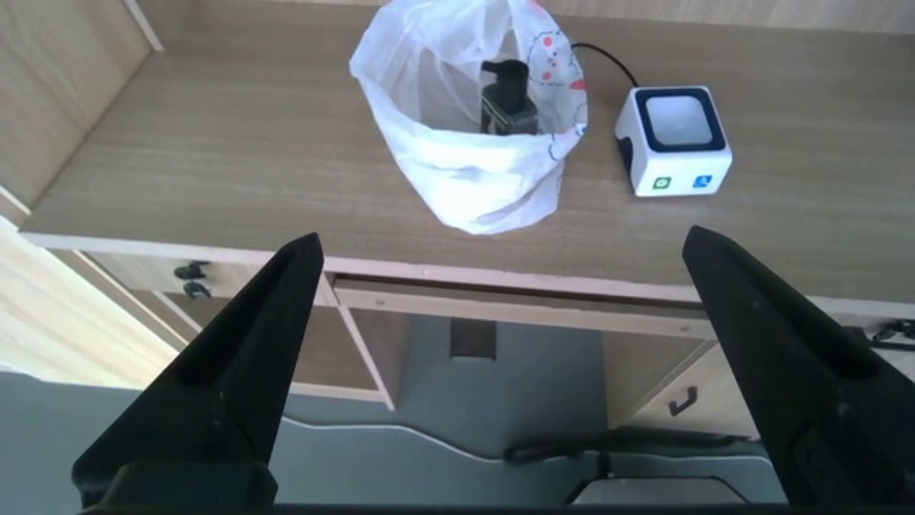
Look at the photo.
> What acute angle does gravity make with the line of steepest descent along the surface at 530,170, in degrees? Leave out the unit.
2
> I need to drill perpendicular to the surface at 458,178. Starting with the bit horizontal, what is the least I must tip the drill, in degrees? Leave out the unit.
34
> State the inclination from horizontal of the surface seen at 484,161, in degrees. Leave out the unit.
74
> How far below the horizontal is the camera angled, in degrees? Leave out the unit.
56
